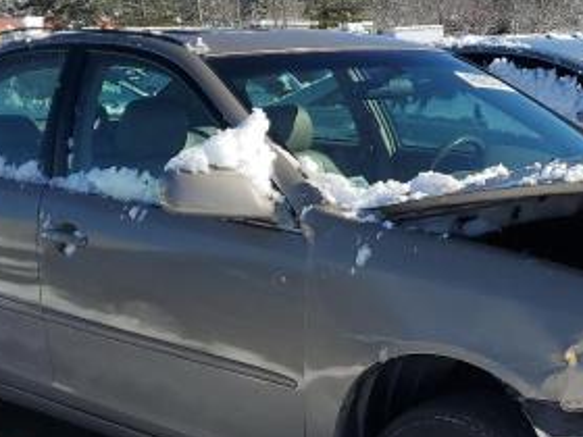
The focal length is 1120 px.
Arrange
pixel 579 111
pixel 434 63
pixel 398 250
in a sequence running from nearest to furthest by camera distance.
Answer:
pixel 398 250, pixel 434 63, pixel 579 111

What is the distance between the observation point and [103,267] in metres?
3.83

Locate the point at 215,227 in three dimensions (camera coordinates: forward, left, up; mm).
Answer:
(3513, 233, -31)

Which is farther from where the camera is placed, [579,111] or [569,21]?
[569,21]

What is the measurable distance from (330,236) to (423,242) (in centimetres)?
30

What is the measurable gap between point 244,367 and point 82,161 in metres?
1.11

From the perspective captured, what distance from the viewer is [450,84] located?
4.27 metres

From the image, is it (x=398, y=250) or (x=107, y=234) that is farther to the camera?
(x=107, y=234)

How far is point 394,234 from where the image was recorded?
3123 millimetres

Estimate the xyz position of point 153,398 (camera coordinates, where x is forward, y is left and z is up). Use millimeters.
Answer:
(3739, 460, -600)

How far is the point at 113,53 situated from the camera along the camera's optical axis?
4.15 metres

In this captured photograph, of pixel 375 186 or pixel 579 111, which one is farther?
pixel 579 111

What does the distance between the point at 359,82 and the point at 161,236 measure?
0.96 m

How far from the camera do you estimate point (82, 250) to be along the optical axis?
391cm

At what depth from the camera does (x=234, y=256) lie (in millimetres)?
3431

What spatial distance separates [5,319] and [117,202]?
2.64ft

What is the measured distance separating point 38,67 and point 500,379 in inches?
95.2

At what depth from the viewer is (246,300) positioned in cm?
338

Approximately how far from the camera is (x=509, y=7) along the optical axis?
61.0 m

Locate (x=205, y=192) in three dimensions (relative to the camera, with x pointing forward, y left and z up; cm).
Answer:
(327, 25, 7)

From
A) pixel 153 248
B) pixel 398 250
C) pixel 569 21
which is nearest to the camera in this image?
pixel 398 250

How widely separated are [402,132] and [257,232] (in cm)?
79

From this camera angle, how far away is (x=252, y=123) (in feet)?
11.4
